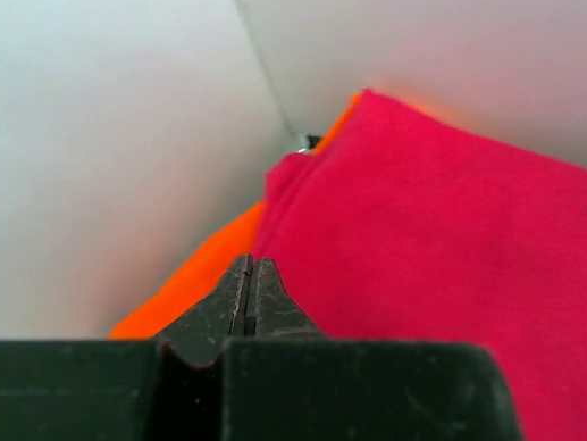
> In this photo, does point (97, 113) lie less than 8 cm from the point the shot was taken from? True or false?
False
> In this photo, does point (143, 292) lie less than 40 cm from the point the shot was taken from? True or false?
True
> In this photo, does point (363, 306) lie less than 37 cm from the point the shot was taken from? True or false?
True
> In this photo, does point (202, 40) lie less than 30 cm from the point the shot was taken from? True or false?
True
